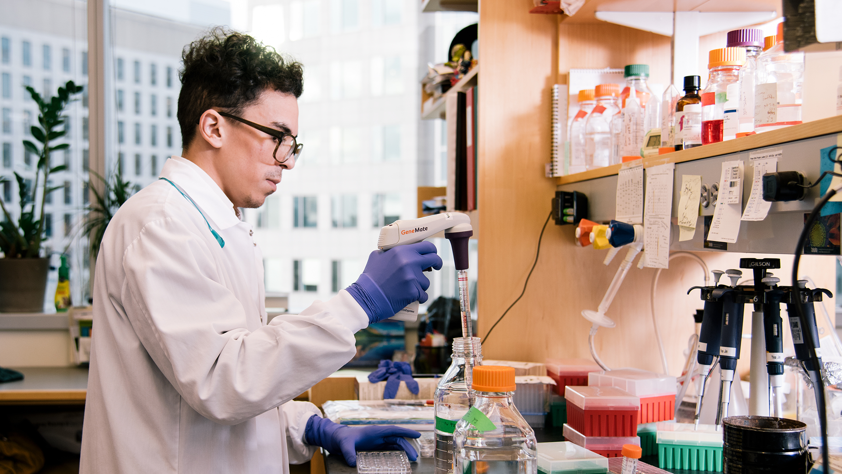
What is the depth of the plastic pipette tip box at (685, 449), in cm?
108.4
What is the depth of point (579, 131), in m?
1.656
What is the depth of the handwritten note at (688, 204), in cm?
113.0
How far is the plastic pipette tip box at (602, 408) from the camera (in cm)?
115.1
